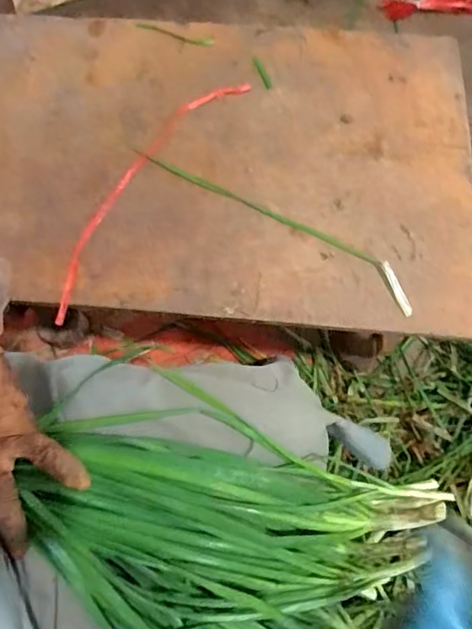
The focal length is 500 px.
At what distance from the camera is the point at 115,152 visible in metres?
0.561

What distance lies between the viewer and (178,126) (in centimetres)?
56.6

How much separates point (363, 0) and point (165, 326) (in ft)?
2.942

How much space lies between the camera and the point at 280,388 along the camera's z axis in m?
0.392

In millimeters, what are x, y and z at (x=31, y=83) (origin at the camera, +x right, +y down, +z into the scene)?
(-256, -290, 595)

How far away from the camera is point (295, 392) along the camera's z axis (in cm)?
38.8

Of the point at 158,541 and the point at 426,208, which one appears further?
the point at 426,208

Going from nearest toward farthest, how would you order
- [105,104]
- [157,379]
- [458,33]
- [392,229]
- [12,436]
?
[12,436]
[157,379]
[392,229]
[105,104]
[458,33]

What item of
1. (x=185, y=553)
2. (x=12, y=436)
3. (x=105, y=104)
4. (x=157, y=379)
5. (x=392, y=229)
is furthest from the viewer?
(x=105, y=104)

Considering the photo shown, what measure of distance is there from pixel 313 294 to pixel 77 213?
270mm

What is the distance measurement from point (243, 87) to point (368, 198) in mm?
205

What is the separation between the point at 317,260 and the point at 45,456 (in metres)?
0.315

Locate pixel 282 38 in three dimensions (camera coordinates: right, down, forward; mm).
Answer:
(60, -356, 608)

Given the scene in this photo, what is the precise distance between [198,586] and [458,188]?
459 mm

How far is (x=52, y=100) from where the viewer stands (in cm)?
58.3

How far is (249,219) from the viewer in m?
0.527

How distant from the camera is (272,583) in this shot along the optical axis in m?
0.342

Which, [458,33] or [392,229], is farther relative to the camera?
[458,33]

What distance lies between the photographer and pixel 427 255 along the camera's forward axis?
1.690 feet

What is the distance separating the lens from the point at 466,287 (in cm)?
49.9

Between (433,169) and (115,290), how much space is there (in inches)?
14.67

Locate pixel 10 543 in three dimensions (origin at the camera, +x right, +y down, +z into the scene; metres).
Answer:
(-0.138, 0.139, 0.320)

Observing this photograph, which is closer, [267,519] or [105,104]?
[267,519]
